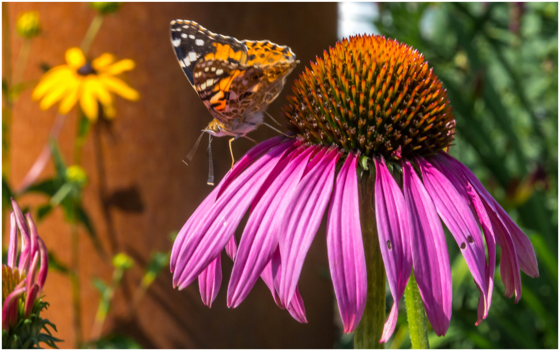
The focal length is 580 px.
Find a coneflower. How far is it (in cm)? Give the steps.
Location: (364, 192)
Endpoints: (182, 228), (476, 178)
Apparent size = √((476 - 182)² + (228 - 178)²) = 298 px
Physical size ≈ 7.2 cm
Distance from the camera = focal length × physical size / apparent size = 580 × 7.2 / 298 = 14.0 cm
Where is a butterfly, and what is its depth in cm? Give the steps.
Location: (231, 75)
Endpoints: (170, 21), (274, 128)
Apparent size = √((274 - 170)² + (128 - 21)²) = 149 px
Physical size ≈ 4.1 cm
Distance from the camera = focal length × physical size / apparent size = 580 × 4.1 / 149 = 16.0 cm
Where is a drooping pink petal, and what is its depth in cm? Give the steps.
Location: (393, 240)
Endpoints: (381, 159), (389, 337)
Apparent size = √((389 - 381)² + (337 - 159)²) = 178 px
Physical size ≈ 3.9 cm
Distance from the camera = focal length × physical size / apparent size = 580 × 3.9 / 178 = 12.7 cm
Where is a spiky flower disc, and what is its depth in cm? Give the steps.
Location: (373, 100)
Endpoints: (292, 87), (452, 114)
Apparent size = √((452 - 292)² + (114 - 87)²) = 162 px
Physical size ≈ 4.2 cm
Distance from the camera = focal length × physical size / apparent size = 580 × 4.2 / 162 = 15.0 cm
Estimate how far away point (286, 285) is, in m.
0.124
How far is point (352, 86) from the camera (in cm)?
15.1
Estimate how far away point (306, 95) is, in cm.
16.0
